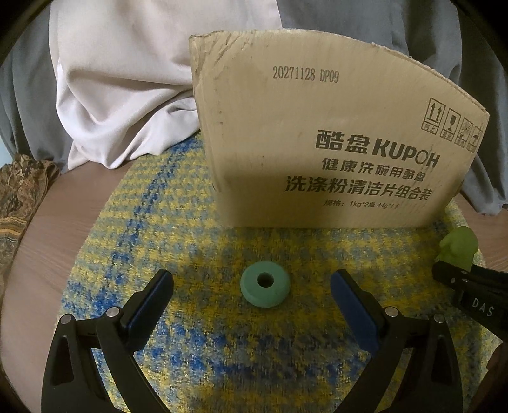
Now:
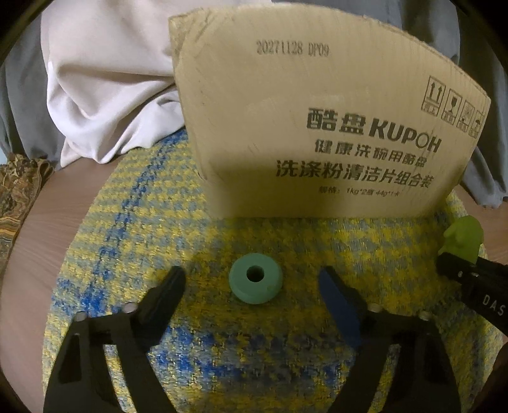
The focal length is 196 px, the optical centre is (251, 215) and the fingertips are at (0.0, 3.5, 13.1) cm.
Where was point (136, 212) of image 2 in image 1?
[148, 219]
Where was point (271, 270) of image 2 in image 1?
[279, 277]
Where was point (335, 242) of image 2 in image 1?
[338, 251]
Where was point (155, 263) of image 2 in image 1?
[169, 269]
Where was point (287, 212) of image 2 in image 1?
[294, 223]
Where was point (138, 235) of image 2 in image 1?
[151, 242]
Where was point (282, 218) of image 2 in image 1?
[288, 228]
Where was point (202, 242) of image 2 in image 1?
[214, 249]
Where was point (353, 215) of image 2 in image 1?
[355, 226]
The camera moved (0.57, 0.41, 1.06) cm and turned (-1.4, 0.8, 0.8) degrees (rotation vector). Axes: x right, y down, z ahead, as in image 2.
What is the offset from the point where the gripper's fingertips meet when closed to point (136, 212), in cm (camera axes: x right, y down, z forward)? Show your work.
In image 1: (148, 219)
Lens distortion: too large to triangulate
Depth by eye ≈ 17.9 cm
Right of the camera ≈ -12.0 cm
Down from the camera ≈ -0.3 cm
From the fingertips = (right, down, depth) − fingertips = (-12.0, -0.3, 17.9) − (0.0, 3.5, 13.1) = (-12.0, -3.8, 4.8) cm
Would the fingertips close on that exact spot? no
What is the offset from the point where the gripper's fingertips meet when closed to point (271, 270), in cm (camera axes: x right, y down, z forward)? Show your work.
In image 1: (279, 277)
Lens distortion: small
With the camera's turn undone = (279, 277) rotated by (1.4, -0.8, -0.8) degrees = (277, 271)
Parallax in x = 277 − 271 = 6 px, too small to triangulate
Depth by eye ≈ 12.0 cm
Right of the camera ≈ 1.3 cm
Down from the camera ≈ 3.5 cm
From the fingertips = (right, down, depth) − fingertips = (1.3, 3.5, 12.0) − (0.0, 3.5, 13.1) = (1.3, 0.0, -1.1) cm
Would the fingertips close on that exact spot? yes
